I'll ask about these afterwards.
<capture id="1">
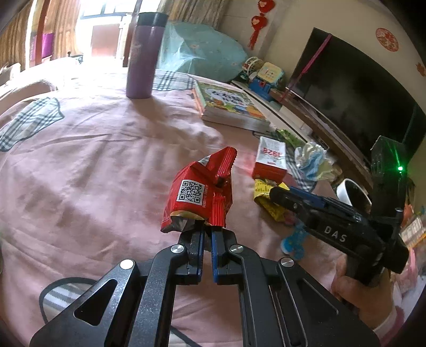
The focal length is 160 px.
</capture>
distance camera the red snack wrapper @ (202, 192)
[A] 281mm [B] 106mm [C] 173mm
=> [B]
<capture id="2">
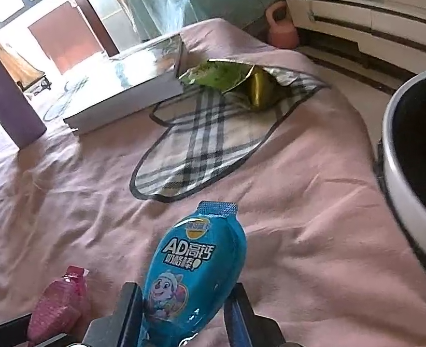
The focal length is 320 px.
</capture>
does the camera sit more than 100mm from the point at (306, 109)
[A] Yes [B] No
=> [A]
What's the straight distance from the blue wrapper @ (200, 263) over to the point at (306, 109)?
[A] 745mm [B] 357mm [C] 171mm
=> [C]
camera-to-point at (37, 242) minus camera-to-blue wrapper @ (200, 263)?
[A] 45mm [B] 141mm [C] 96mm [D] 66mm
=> [B]
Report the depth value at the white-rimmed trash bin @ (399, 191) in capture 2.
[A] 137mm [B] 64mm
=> [A]
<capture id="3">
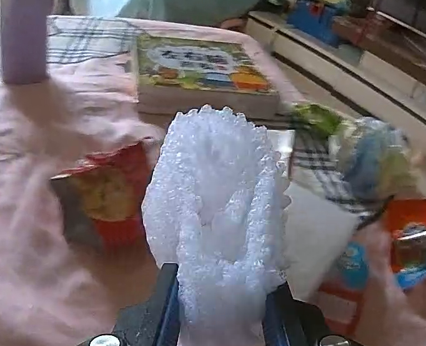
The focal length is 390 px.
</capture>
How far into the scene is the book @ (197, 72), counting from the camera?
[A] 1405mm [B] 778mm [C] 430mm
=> [C]
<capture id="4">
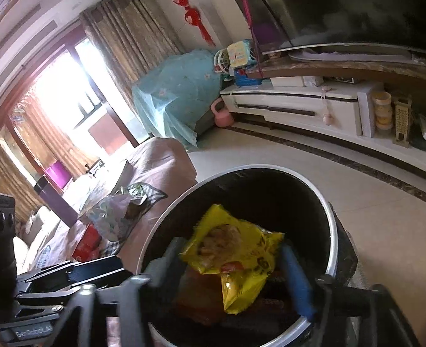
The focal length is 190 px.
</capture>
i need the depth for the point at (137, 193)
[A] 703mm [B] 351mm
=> [B]
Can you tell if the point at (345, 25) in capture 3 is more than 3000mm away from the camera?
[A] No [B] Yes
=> [A]
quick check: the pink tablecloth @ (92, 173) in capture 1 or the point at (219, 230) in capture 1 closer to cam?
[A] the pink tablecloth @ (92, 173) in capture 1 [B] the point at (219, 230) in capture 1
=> [B]
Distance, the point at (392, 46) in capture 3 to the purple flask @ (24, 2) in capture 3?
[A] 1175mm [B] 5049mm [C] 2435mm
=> [A]
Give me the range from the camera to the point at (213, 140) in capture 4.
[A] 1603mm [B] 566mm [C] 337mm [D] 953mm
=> [A]
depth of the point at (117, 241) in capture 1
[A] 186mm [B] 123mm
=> [B]
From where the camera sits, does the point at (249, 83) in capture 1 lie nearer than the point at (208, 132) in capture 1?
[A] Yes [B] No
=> [B]
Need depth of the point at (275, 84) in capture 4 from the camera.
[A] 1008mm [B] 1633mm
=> [A]
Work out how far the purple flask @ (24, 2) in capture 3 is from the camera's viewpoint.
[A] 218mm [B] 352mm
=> [B]
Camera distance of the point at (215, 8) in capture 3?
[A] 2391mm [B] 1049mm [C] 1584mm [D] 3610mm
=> [C]
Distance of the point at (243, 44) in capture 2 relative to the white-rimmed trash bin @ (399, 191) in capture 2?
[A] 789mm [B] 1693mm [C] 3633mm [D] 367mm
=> [D]
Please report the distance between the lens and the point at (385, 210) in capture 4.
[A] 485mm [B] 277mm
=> [A]
